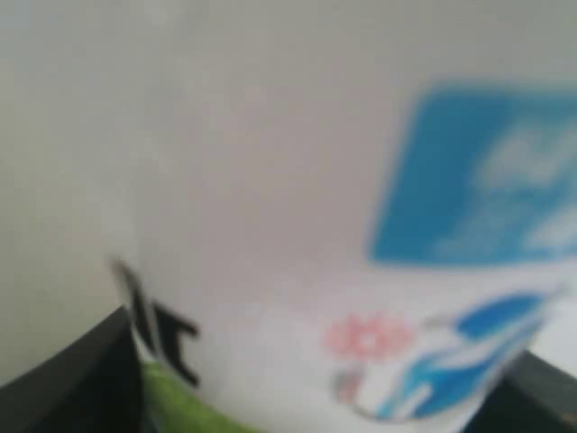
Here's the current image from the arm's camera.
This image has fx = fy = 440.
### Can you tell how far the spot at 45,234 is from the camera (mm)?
162 mm or so.

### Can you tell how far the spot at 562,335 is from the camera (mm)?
182 mm or so.

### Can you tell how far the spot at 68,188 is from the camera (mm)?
178 mm or so.

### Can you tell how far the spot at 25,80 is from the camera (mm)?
208 mm or so.

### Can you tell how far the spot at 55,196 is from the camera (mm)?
174 mm or so.

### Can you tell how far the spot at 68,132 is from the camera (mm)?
199 mm or so.

